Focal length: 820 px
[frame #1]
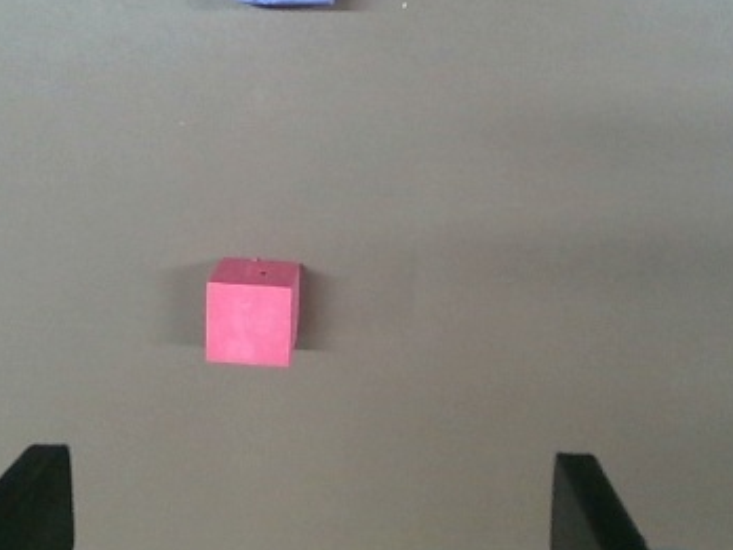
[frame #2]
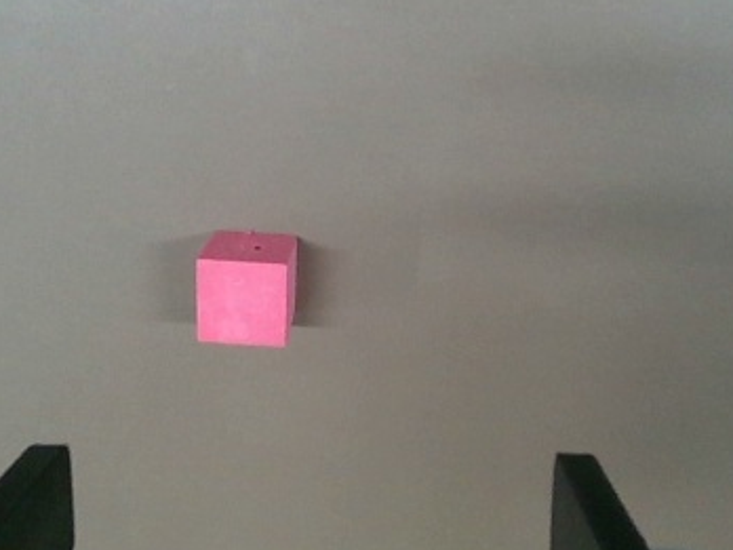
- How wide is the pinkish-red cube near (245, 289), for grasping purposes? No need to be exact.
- 65 mm
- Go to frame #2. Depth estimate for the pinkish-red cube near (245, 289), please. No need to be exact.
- 536 mm
